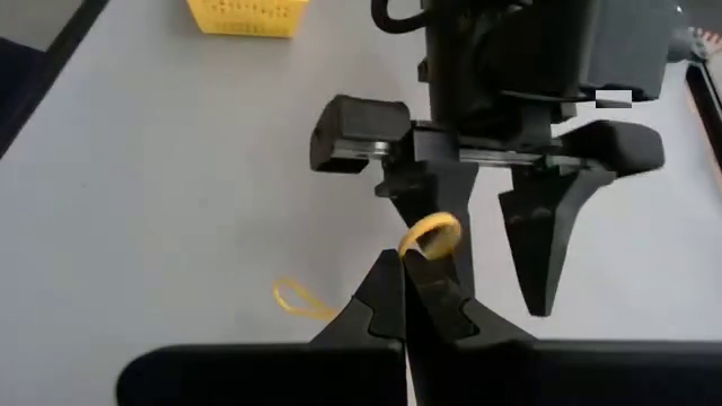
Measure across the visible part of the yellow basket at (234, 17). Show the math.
Actual span ≈ 9.3 cm
Opposite edges: (195, 18), (299, 18)
Span in the image = 299 - 195 = 104 px
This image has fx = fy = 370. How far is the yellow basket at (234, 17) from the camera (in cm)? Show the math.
Depth = focal length · actual span / span in the image = 370 · 9.3 / 104 = 33.1 cm
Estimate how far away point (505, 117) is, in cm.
16.2
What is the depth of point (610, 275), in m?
0.34
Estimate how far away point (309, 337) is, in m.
0.26
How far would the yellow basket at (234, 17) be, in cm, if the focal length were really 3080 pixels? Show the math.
Depth = focal length · actual span / span in the image = 3080 · 9.3 / 104 = 275.4 cm
